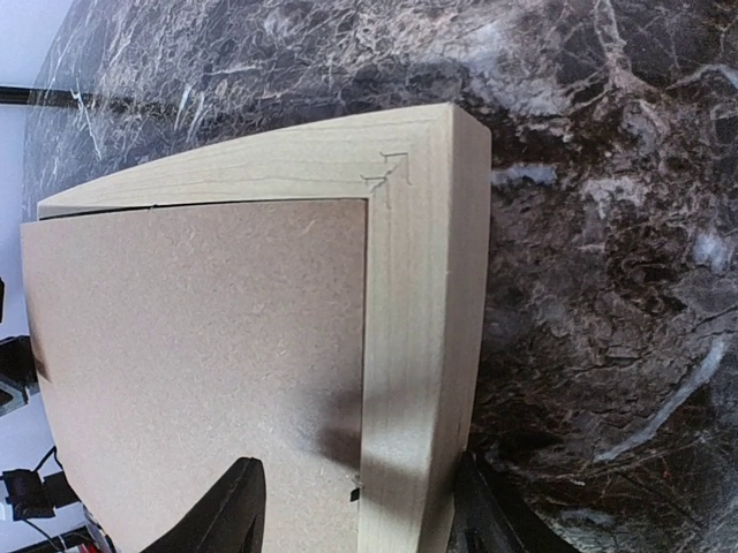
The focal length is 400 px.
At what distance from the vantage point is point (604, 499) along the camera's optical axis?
76 mm

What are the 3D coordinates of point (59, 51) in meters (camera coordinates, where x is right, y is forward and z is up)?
(-0.409, 0.369, 0.309)

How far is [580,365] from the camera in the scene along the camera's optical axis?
7.9 centimetres

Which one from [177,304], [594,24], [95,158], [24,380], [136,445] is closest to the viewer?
[594,24]

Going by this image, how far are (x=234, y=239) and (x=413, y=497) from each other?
85mm

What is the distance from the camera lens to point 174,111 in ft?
0.55

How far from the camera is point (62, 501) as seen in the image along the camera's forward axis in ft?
1.57

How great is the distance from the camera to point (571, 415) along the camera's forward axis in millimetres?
81

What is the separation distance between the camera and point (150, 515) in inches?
7.92

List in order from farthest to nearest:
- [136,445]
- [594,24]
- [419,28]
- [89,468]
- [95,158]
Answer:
[89,468] → [95,158] → [136,445] → [419,28] → [594,24]

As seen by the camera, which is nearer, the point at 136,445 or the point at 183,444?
the point at 183,444

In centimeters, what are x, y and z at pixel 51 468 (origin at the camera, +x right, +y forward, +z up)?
(-70.5, 64.1, -43.9)

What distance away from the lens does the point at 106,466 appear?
0.24 meters

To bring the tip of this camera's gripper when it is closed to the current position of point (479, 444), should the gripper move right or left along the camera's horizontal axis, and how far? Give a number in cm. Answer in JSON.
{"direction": "right", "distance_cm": 3.2}

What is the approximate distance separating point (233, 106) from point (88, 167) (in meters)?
0.21

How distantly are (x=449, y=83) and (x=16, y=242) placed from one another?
2.860 feet

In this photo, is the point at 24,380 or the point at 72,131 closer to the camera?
the point at 72,131

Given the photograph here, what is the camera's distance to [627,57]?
0.209ft

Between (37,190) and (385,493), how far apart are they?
0.63 m

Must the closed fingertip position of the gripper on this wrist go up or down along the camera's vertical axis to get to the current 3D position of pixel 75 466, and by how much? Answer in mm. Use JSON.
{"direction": "down", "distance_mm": 148}

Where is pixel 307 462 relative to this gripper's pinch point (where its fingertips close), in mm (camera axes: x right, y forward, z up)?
(-15, 12, -2)

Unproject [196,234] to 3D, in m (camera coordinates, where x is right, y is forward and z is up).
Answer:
(-0.054, 0.123, 0.014)

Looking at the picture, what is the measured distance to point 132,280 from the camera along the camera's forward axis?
6.25 inches

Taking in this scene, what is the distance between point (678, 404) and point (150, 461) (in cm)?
22.9

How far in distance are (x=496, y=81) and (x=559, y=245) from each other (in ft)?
0.14

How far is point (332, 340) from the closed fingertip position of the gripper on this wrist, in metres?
0.04

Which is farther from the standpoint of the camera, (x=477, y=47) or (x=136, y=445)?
(x=136, y=445)
